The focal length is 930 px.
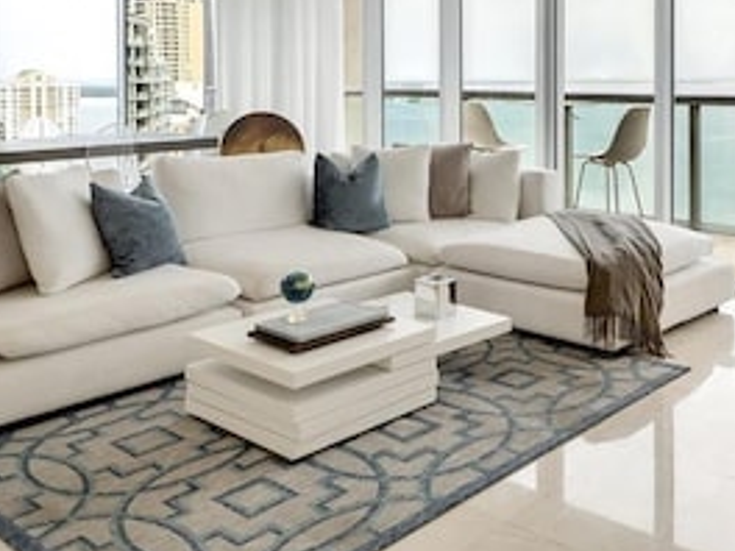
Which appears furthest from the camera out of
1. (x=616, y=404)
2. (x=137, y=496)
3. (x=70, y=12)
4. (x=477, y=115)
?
(x=70, y=12)

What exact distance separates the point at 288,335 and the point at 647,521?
1290mm

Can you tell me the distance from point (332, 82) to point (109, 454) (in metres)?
5.26

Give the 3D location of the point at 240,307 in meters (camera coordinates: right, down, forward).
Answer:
(-0.52, 0.12, 4.13)

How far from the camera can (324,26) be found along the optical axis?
7896 millimetres

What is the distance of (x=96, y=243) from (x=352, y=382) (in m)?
1.36

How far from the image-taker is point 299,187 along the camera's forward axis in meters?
5.14

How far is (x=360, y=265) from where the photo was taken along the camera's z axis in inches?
175

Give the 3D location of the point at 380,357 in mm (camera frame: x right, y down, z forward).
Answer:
(55, 271, 3227)

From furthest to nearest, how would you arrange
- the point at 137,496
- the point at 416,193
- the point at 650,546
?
1. the point at 416,193
2. the point at 137,496
3. the point at 650,546

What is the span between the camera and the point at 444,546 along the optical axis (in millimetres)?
2494

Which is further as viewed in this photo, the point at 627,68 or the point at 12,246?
the point at 627,68

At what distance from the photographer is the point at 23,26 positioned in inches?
318

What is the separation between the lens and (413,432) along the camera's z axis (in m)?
3.22

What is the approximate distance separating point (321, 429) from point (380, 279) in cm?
154

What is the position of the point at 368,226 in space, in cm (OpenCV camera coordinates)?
(2, -26, 496)

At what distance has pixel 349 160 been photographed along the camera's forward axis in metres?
5.21

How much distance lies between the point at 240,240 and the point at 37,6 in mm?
4543

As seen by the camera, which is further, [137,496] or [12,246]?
[12,246]

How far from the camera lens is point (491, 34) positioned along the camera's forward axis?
6.45 meters

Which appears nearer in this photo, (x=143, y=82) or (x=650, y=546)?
(x=650, y=546)

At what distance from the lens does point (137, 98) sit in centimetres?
855

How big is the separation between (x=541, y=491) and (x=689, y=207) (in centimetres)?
319
